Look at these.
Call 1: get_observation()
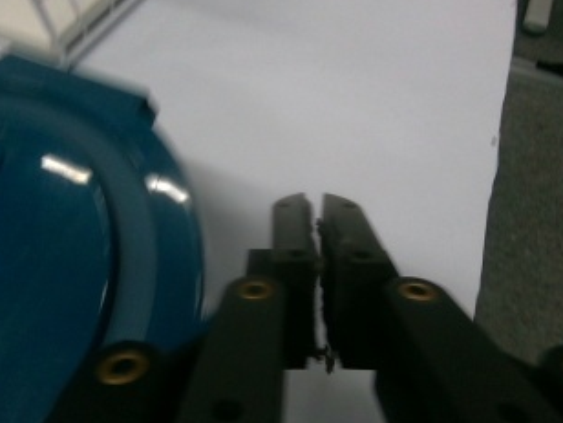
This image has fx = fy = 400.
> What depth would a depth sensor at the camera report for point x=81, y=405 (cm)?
4.9 centimetres
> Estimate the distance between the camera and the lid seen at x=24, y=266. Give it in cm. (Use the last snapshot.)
9.5 centimetres
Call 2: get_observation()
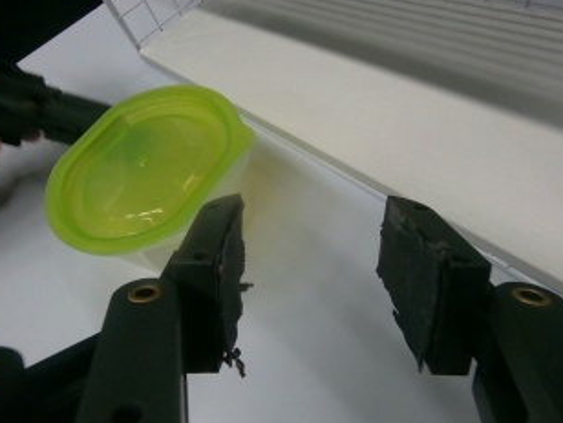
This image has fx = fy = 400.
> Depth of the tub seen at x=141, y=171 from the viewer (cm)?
20.1 centimetres
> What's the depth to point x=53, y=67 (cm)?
42.0 centimetres
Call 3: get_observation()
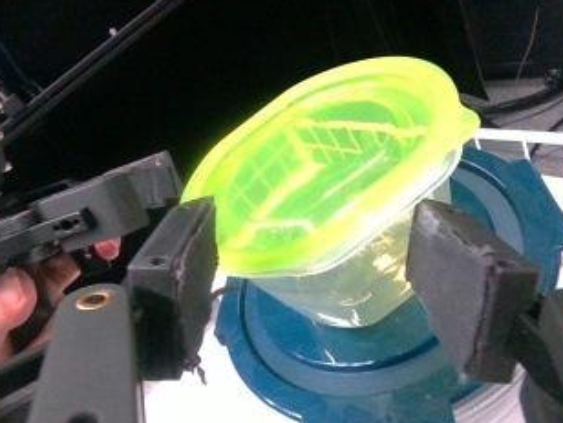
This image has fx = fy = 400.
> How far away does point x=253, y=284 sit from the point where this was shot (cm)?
19.9 centimetres
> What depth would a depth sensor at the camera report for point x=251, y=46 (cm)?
124.6 centimetres
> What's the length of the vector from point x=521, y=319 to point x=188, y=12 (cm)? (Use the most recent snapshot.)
121.2 centimetres
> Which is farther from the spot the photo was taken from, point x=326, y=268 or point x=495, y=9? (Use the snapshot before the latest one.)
point x=495, y=9
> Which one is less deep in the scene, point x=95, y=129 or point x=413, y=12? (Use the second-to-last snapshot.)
point x=95, y=129
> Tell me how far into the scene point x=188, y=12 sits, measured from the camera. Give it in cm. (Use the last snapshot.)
109.4 centimetres
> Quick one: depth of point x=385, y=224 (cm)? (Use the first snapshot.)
17.6 centimetres
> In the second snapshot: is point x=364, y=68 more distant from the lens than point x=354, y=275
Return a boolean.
true
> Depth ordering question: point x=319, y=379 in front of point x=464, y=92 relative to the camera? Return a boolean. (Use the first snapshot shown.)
true
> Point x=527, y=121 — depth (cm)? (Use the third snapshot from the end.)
105.9 centimetres
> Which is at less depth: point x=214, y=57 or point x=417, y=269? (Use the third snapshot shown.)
point x=417, y=269
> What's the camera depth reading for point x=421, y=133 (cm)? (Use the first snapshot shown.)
20.4 centimetres
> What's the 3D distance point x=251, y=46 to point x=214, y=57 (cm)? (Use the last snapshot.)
13.7 centimetres
